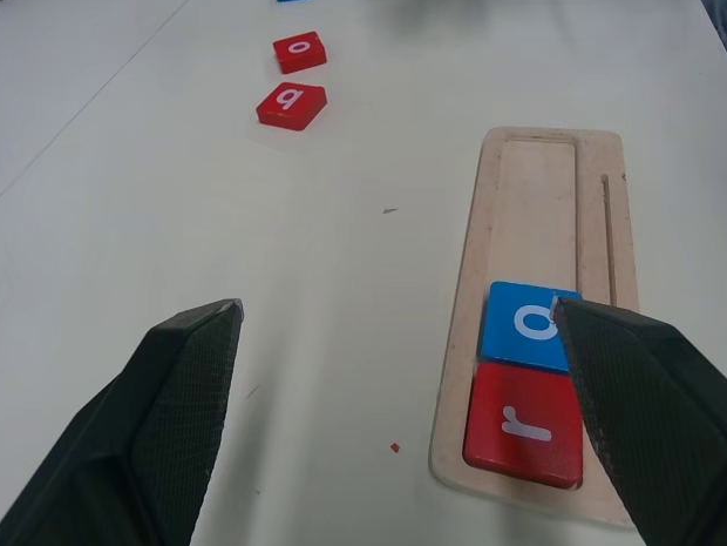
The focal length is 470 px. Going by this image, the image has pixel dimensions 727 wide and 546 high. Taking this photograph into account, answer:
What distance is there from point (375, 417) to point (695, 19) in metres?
0.277

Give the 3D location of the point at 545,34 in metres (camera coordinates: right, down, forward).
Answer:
(0.104, -0.137, 0.262)

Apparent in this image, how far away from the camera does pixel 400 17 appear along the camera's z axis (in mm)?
305

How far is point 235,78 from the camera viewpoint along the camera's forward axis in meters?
0.289

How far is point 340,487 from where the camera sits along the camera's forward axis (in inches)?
5.12

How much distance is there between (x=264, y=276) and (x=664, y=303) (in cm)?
14.2

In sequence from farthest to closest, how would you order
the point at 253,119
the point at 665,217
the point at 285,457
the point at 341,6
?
1. the point at 341,6
2. the point at 253,119
3. the point at 665,217
4. the point at 285,457

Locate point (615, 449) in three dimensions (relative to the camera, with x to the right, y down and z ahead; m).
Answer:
(0.044, 0.031, 0.080)

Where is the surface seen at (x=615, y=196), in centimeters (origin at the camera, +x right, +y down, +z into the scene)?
(9.5, -2.9, 17.3)

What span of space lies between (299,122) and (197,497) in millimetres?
200

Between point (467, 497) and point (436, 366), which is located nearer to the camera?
point (467, 497)

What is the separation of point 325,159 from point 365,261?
70 mm

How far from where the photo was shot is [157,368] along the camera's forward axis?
0.069m

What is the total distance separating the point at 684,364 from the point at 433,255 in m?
0.112

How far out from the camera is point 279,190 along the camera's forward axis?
21.5 centimetres

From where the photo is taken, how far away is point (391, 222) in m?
0.191

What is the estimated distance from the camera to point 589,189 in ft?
0.583

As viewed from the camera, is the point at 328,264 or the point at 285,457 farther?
the point at 328,264

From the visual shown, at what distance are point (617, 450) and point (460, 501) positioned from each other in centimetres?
5.6

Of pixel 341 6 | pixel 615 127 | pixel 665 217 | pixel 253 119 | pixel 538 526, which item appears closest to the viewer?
pixel 538 526

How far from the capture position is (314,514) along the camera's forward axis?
12.7cm

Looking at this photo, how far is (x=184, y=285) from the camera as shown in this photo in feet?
0.612
